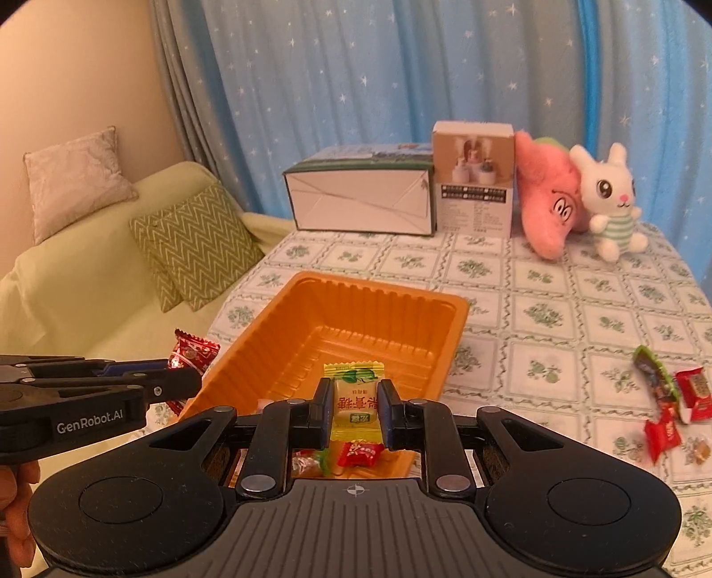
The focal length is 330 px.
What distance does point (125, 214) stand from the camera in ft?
3.271

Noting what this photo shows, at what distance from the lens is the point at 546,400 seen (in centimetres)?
29.2

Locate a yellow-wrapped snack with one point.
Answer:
(355, 403)

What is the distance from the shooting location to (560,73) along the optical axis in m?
0.435

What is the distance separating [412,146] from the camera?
23.94 inches

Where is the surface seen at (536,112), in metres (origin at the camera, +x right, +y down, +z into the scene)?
(0.386, -0.414, 0.538)

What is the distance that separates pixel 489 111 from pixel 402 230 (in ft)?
1.359

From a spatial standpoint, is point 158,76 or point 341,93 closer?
point 341,93

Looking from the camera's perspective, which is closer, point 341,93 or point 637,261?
point 637,261

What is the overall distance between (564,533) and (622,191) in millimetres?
557

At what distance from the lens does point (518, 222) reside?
54.4 centimetres

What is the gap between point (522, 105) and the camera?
0.575m

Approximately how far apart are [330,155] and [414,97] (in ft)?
1.140

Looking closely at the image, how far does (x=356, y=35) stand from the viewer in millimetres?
654

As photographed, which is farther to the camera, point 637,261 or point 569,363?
point 637,261

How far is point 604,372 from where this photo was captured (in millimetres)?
294

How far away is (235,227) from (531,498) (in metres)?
1.301

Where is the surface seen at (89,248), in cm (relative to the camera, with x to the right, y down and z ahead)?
(-94.8, -21.3, 89.6)
